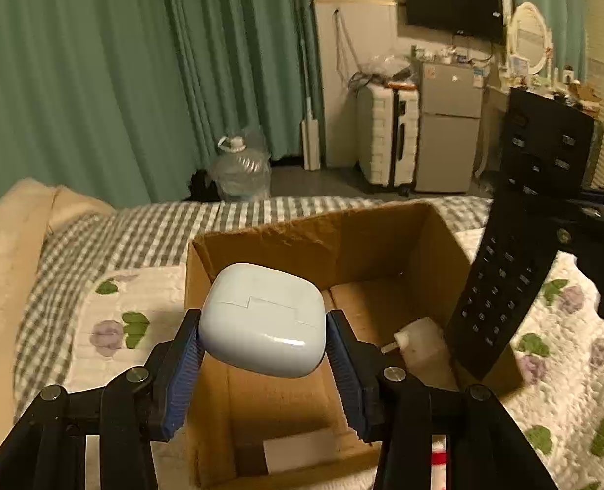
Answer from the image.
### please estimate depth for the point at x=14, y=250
approximately 331 mm

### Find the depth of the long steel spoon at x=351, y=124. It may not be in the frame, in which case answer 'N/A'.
N/A

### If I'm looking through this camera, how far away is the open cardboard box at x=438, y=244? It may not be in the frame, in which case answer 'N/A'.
approximately 257 mm

